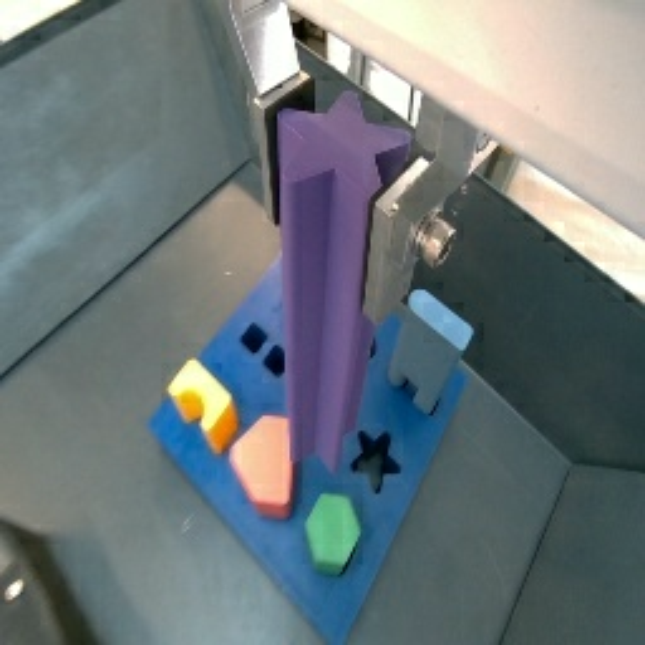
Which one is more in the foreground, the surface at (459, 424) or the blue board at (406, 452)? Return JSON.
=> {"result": "blue board at (406, 452)"}
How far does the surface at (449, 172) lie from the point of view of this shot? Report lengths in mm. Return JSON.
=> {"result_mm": 110}
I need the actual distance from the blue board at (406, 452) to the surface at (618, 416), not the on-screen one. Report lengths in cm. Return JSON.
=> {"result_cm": 20.1}
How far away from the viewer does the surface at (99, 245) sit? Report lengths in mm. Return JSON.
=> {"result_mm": 488}
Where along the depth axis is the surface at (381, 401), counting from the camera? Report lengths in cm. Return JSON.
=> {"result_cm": 39.3}
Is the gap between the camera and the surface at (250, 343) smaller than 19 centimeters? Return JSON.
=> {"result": false}
